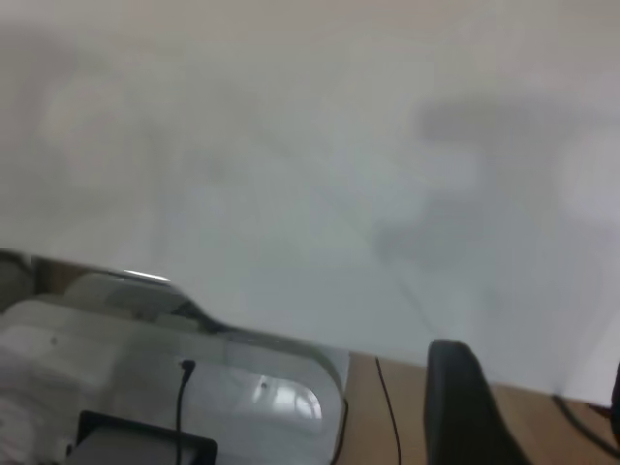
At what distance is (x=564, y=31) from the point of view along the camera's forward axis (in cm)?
39.4

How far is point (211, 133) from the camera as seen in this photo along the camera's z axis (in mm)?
434

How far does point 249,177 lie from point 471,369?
341 mm

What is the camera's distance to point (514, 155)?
1.344ft

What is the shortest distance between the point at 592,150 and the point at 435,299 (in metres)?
0.147

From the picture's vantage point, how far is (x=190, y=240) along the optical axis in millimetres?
448

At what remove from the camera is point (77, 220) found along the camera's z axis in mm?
458

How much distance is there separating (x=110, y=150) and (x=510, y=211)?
295 millimetres

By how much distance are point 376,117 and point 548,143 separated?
118mm

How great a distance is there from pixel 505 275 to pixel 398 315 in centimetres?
8.1

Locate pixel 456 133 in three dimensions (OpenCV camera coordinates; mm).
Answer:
(106, -73, 412)

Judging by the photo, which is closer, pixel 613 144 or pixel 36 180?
pixel 613 144

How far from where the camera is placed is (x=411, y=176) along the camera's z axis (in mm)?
421

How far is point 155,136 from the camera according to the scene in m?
0.440

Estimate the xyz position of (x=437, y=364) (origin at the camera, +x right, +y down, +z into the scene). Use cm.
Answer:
(2.5, 2.4, 11.3)

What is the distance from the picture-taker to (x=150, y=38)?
0.429 metres

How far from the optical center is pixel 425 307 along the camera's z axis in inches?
17.03

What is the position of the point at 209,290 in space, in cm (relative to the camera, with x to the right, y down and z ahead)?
(-7.3, 4.1, 45.2)

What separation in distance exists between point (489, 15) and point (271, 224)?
0.207 meters
